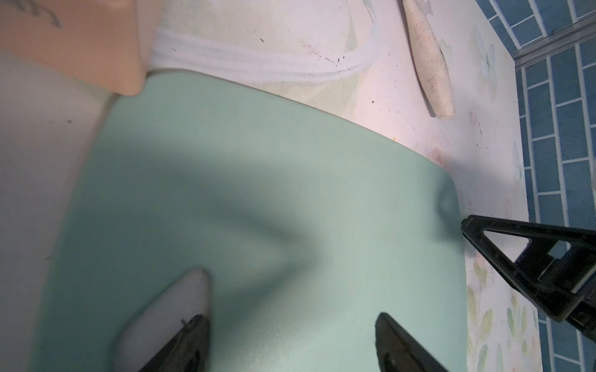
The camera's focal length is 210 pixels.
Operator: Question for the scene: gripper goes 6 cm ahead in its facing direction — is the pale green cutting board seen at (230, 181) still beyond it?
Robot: No.
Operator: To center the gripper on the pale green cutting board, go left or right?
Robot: Left.
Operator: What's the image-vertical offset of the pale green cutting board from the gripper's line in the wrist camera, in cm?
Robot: 4.5 cm up.
